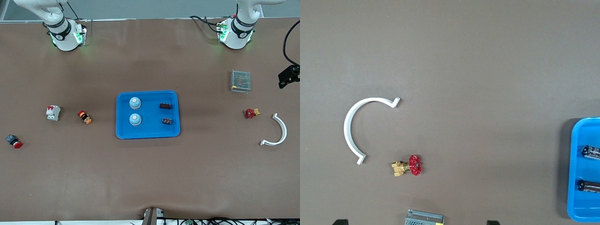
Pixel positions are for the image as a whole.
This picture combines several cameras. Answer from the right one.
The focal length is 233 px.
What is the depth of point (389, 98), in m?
0.59
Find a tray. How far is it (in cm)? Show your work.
Location: (597, 212)
Edge pixels: (594, 117), (594, 222)
Apparent size = 222 - 117 = 105 px
Physical size ≈ 26.4 cm
Distance from the camera = focal length · physical size / apparent size = 233 · 26.4 / 105 = 58.6 cm
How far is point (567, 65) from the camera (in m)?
0.56
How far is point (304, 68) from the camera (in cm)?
59.2
